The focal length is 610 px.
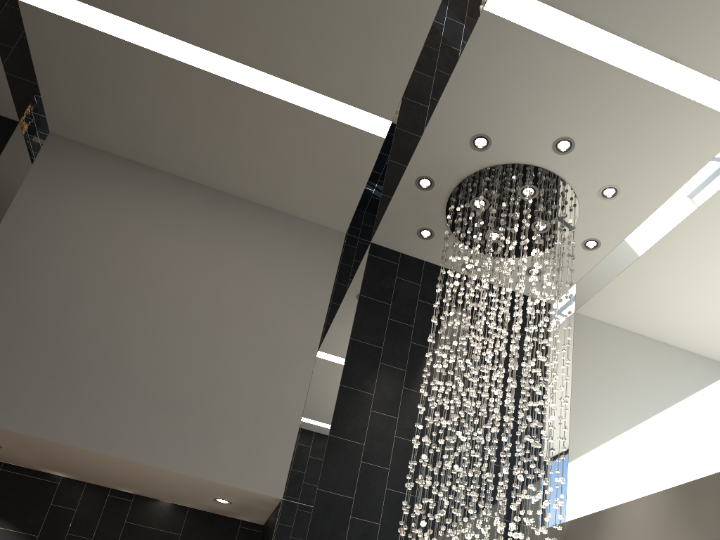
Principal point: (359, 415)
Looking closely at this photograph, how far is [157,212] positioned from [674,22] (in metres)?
4.79

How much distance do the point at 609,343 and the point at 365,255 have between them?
314cm

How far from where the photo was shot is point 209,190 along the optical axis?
6.53 m

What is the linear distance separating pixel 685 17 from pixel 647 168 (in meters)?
1.32

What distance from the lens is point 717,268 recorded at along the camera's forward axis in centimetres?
630

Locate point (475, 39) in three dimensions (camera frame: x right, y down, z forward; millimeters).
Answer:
(876, -2847, 4591)

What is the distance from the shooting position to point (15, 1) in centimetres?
499

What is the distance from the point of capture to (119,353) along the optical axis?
18.5ft

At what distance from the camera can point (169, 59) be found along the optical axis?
5217mm

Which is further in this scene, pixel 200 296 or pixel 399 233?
pixel 399 233

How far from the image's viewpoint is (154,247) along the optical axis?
6.11 metres

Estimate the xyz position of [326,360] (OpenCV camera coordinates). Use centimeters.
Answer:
(-34, -57, 620)

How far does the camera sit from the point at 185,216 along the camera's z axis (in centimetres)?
633

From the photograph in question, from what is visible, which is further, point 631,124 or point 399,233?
point 399,233

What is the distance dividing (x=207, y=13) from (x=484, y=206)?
9.76 feet

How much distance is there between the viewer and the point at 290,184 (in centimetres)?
630

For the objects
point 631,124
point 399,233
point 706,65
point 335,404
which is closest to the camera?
point 706,65

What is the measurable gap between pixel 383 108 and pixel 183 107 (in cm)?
190

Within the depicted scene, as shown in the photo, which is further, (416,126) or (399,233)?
(399,233)

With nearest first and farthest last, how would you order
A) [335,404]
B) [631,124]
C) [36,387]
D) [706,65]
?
[706,65] → [631,124] → [36,387] → [335,404]

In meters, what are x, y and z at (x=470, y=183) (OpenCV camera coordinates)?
(1.07, -2.24, 5.85)

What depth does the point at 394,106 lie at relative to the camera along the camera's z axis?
5.24m

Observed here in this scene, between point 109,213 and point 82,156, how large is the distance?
28.8 inches
